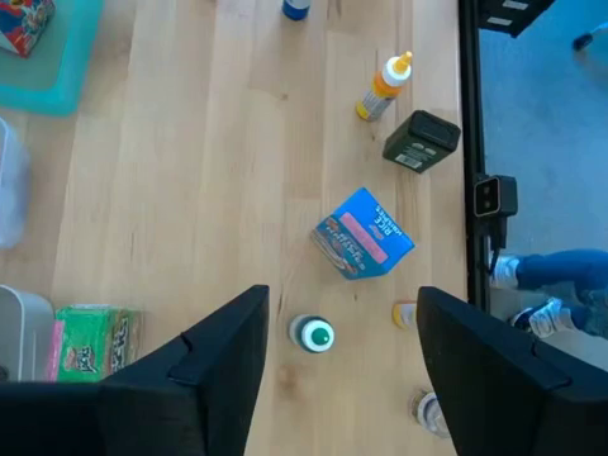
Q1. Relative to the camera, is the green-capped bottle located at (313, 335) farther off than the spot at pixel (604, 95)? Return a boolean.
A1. False

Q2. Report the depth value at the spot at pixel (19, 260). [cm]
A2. Around 41.7 centimetres.

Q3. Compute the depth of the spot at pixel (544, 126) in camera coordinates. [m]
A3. Around 1.589 metres.

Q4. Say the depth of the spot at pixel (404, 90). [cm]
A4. Around 53.9 centimetres.

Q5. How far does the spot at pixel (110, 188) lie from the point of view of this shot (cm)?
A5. Around 44.7 centimetres.

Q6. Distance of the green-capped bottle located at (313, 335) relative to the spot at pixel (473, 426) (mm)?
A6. Around 294 millimetres.

